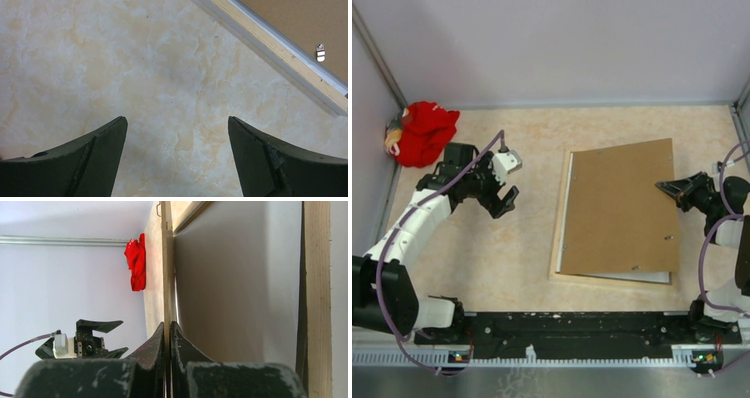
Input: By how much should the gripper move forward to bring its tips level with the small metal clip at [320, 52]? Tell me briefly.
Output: 12.7 centimetres ahead.
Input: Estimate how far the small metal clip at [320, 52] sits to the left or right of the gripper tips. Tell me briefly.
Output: 20.1 centimetres to the right.
